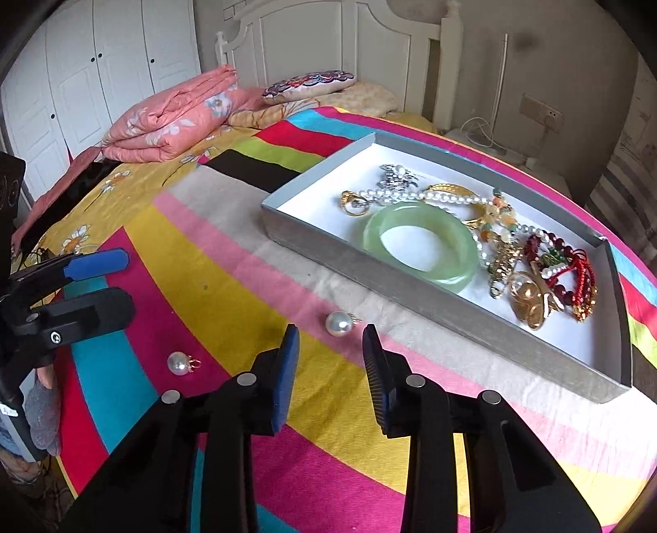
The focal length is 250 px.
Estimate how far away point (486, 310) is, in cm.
10.3
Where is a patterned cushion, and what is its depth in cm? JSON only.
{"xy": [308, 84], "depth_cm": 70.0}
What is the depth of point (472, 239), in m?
0.148
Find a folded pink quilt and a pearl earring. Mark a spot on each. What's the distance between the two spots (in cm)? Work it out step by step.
Folded pink quilt: pixel (173, 119), depth: about 66.8 cm
Pearl earring: pixel (339, 324), depth: about 12.6 cm
Gap across the image: about 81.8 cm
Depth gap = 66.8 - 12.6 = 54.2 cm
Distance = sqrt(gap across the image^2 + depth gap^2) = sqrt(81.8^2 + 54.2^2) = 98.1 cm
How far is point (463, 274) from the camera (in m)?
0.132
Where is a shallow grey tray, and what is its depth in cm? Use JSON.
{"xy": [370, 267], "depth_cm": 13.3}
